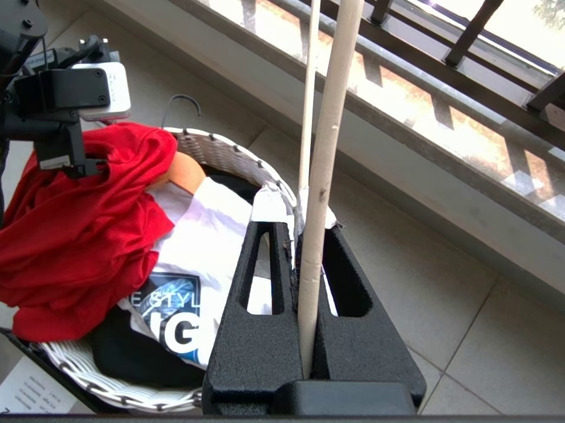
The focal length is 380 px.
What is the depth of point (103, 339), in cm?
46.8
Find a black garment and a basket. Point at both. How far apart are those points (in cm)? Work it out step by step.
Black garment: pixel (133, 359), depth ≈ 46.1 cm
Basket: pixel (212, 148), depth ≈ 54.0 cm
Gap across the image ≈ 28.1 cm
Depth gap = 54.0 - 46.1 = 7.9 cm
Total distance = √(gap across the image² + depth gap²) = √(28.1² + 7.9²) = 29.2 cm
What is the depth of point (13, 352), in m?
0.524
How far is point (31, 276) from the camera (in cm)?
41.4
